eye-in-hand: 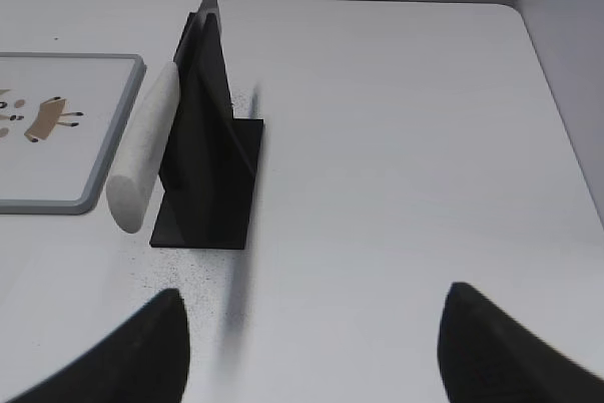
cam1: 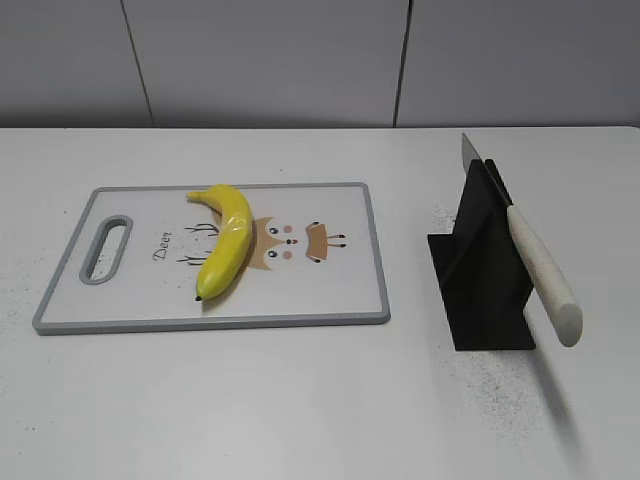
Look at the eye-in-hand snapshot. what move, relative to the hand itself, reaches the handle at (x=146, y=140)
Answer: 0.090 m left; 0.002 m up; 0.167 m forward
